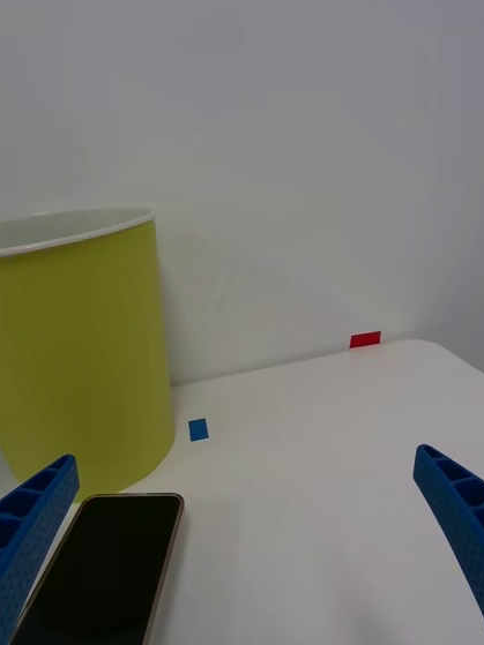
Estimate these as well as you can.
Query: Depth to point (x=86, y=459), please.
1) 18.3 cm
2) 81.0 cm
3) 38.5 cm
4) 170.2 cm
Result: 3)
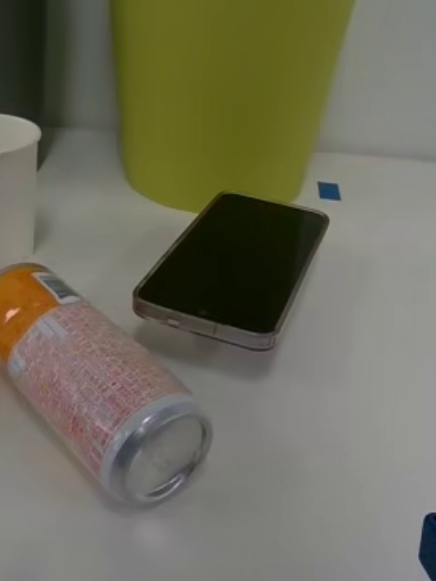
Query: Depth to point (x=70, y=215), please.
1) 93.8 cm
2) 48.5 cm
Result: 2)
